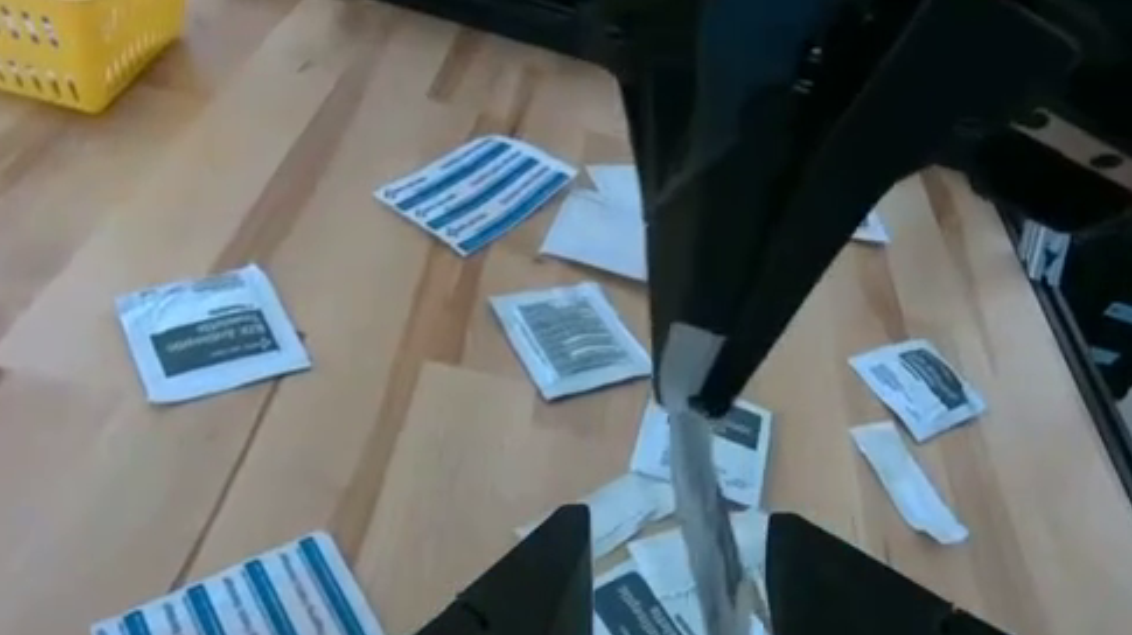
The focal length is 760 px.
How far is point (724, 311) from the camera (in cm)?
12.0
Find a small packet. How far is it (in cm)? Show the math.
Location: (906, 372)
Edge pixels: (884, 345), (955, 426)
Apparent span = √((955 - 884)² + (426 - 345)²) = 108 px
Physical span ≈ 5.0 cm
Distance from the camera = focal length · physical span / apparent span = 760 · 5.0 / 108 = 35.2 cm
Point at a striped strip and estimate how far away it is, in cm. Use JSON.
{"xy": [257, 580], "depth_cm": 21.6}
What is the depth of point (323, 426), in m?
0.255
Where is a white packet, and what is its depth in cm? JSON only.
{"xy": [206, 325], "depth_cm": 26.6}
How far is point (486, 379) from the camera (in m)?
0.286
